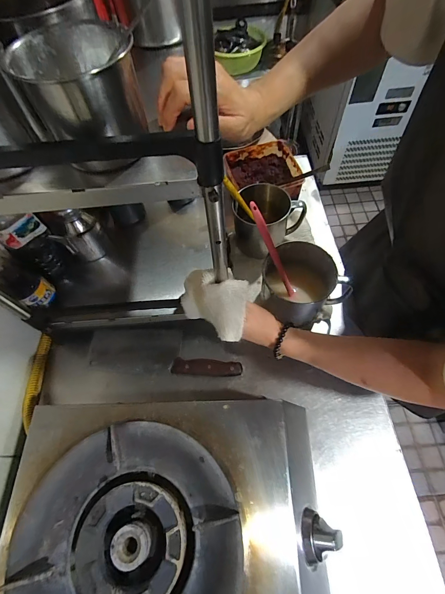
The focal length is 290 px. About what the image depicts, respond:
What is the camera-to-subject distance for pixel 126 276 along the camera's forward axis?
689 millimetres

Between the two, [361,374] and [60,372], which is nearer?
[361,374]

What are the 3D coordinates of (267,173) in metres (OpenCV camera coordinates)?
(0.106, -0.290, 0.694)

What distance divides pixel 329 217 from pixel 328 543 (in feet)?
4.945

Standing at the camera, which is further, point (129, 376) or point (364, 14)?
point (129, 376)

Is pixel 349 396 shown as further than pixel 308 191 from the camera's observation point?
No

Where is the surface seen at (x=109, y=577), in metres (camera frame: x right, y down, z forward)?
(-0.122, 0.301, 0.317)

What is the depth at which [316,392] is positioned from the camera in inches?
19.95

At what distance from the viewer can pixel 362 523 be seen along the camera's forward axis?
1.413 feet

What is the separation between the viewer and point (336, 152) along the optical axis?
1.309 metres

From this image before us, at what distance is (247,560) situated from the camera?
1.007 ft

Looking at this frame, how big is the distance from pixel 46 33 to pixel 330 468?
0.618m

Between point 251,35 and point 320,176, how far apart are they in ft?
2.194

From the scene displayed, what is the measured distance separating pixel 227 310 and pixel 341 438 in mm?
289

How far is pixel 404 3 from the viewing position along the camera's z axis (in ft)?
0.908

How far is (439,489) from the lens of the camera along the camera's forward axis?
103.0cm

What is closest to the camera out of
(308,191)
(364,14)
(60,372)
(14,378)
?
(364,14)

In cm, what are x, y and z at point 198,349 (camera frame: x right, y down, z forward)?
(-4.4, 9.7, 54.2)

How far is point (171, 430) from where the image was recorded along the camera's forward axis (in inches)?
14.18

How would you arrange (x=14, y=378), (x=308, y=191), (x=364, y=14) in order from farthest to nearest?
(x=308, y=191) → (x=14, y=378) → (x=364, y=14)

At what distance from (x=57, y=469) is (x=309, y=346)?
345 millimetres

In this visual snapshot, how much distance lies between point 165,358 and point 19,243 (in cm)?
29.8

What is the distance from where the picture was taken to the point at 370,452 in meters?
0.468
